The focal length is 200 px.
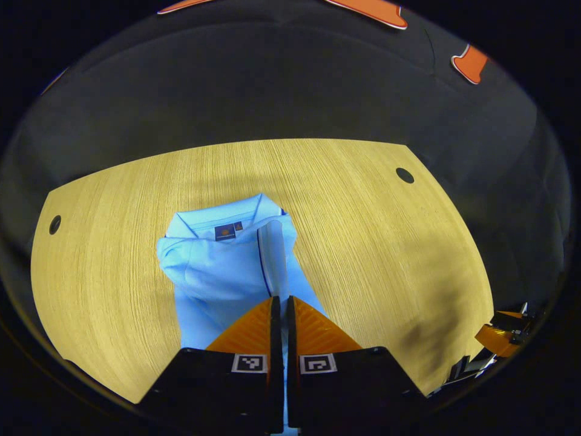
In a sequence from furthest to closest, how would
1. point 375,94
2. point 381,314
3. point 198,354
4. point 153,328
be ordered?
point 375,94 → point 381,314 → point 153,328 → point 198,354

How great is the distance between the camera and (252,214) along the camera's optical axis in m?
0.29

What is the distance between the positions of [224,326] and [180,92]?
1.349 feet

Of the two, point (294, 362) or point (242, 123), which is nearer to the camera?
point (294, 362)

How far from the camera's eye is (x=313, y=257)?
274 mm

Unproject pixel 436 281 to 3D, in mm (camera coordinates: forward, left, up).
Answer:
(269, -275, -133)

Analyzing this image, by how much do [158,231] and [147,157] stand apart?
234mm

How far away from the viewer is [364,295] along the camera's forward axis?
0.25m

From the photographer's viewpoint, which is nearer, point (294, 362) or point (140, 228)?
point (294, 362)

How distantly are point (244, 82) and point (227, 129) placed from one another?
12.7 centimetres

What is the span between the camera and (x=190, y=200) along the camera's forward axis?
302 mm

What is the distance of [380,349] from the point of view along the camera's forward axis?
0.06 metres

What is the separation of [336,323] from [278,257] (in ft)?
0.49

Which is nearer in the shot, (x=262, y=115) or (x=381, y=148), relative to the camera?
(x=262, y=115)

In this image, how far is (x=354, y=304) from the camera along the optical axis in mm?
239

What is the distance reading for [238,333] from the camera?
3.44 inches

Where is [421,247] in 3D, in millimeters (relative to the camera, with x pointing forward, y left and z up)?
(307, -252, -62)

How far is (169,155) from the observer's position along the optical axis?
351mm

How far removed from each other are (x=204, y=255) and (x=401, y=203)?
15.08 inches

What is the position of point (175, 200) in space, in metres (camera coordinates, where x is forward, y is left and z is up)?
(0.297, 0.201, 0.036)

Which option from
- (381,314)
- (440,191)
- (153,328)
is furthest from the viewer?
(440,191)

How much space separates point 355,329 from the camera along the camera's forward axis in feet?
0.71

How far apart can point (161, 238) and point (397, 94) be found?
543 mm
